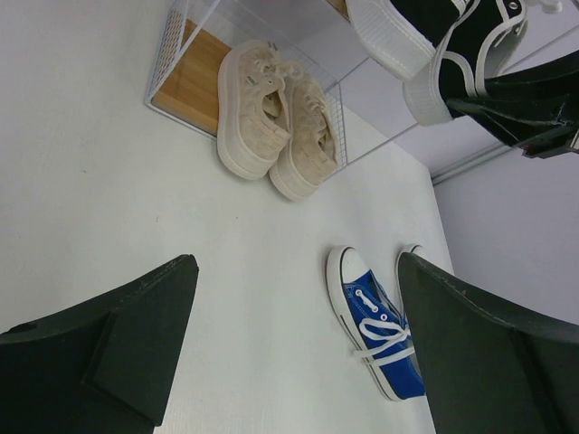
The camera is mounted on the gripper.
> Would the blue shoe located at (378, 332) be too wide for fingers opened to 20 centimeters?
No.
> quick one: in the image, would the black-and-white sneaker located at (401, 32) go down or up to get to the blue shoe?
Down.
